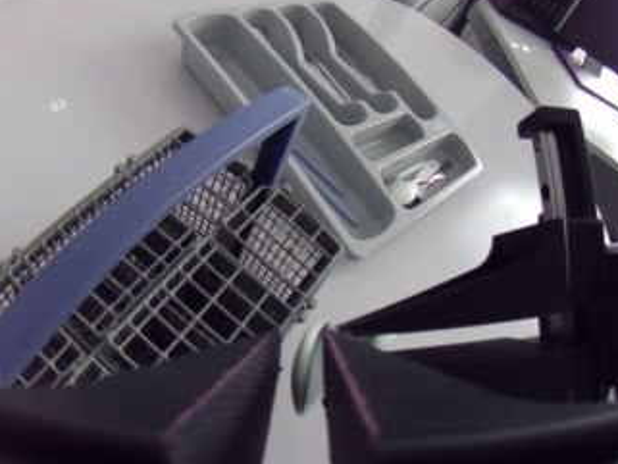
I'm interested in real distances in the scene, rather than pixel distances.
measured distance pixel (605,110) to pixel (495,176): 33 inches
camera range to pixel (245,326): 10 inches
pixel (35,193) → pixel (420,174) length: 18 inches
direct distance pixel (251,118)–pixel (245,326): 5 inches
